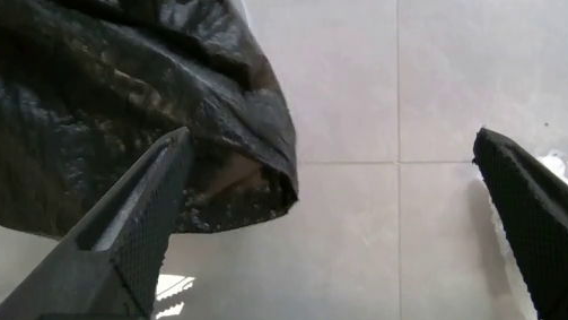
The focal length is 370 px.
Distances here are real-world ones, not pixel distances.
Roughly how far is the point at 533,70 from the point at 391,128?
184 mm

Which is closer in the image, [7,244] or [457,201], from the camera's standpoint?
[457,201]

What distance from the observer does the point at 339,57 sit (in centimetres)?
48.7

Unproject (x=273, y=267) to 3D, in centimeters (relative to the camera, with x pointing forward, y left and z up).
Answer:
(50.3, 1.3, -14.7)

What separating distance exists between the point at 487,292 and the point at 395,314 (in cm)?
11.5

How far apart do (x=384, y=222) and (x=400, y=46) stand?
0.752 feet

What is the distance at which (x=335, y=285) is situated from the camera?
18.91 inches

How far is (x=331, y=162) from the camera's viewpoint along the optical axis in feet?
1.593

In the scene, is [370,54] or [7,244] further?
[7,244]

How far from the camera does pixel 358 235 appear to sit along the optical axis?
18.66 inches

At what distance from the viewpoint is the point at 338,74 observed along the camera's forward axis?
0.487 metres

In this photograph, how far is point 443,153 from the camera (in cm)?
44.9

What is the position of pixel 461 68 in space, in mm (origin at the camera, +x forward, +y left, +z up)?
(446, -225, 116)

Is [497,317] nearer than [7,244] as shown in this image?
Yes

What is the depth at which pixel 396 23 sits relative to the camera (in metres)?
0.469

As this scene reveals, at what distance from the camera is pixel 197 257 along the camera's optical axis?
532 millimetres

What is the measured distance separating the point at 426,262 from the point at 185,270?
0.332 meters

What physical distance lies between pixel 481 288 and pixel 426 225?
0.329ft

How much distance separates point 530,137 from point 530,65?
0.292 ft

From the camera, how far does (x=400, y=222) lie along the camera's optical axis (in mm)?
460

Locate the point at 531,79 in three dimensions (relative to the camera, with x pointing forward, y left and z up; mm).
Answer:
(423, -303, 98)
